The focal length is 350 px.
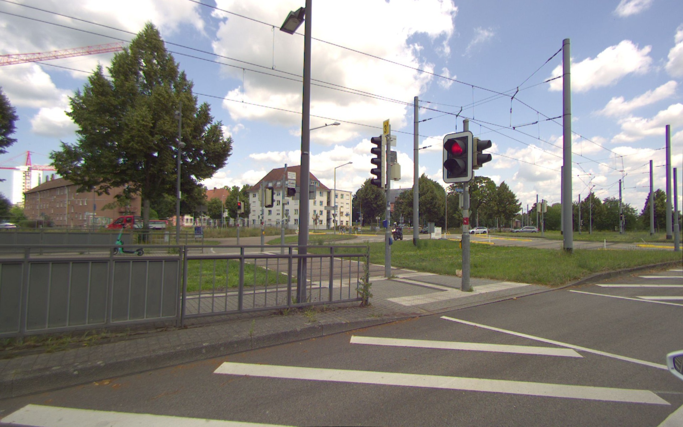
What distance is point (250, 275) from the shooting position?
8809 mm

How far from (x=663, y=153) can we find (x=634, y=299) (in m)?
29.1

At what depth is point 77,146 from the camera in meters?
22.8

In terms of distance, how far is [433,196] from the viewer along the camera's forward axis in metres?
72.5

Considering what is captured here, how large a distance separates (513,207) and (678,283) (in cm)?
7623

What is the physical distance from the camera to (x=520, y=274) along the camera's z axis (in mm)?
8734

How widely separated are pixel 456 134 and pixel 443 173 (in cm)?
79

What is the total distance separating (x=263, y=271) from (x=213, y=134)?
20.2 m

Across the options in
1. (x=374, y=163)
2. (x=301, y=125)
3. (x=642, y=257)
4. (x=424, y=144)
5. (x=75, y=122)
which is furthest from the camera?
(x=75, y=122)

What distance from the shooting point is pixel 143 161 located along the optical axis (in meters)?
25.0

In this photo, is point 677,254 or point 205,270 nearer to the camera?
point 205,270

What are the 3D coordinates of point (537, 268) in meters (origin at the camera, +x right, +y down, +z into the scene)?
(5.04, 1.30, 9.12)

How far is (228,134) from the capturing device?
25691mm

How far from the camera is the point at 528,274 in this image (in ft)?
28.0

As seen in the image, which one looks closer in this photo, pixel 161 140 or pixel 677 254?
pixel 677 254

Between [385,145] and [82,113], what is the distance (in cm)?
2194

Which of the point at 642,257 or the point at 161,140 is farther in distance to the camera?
the point at 161,140

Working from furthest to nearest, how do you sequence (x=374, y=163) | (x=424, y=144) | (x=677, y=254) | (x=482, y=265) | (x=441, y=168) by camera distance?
(x=424, y=144)
(x=677, y=254)
(x=482, y=265)
(x=374, y=163)
(x=441, y=168)

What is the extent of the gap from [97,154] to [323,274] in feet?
72.8

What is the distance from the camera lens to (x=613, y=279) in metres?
8.47

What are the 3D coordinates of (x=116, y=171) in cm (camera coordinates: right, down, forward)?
(-1524, -289, 2349)

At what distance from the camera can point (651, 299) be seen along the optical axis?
21.4 feet

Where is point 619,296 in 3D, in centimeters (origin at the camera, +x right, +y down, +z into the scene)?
(534, 150, 678)
